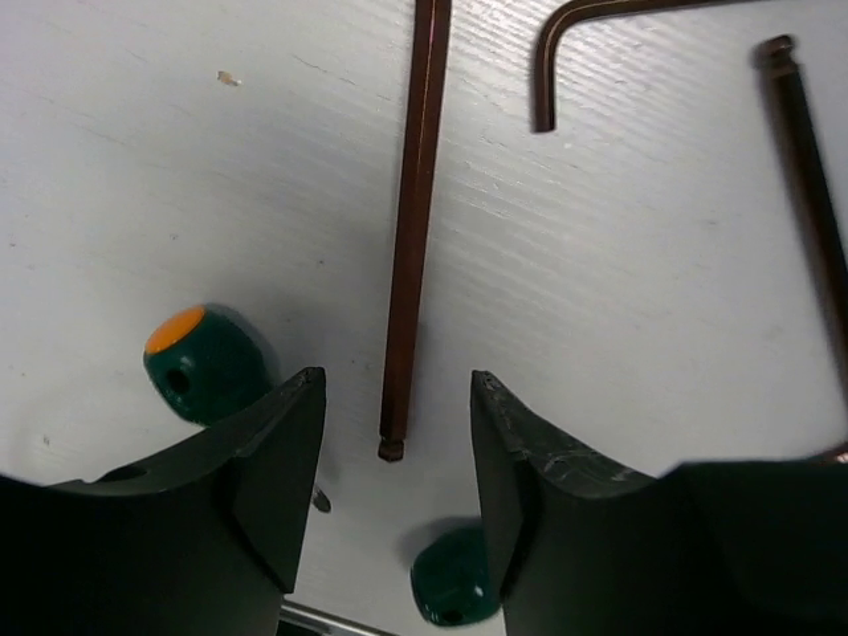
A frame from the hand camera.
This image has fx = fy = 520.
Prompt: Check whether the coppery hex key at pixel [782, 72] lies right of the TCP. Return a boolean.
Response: true

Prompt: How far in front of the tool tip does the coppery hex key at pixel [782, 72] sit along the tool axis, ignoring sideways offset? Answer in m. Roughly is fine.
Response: 0.07 metres

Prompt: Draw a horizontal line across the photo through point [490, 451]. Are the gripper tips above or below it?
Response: above

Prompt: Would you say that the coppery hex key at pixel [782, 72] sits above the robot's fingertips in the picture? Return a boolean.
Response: true

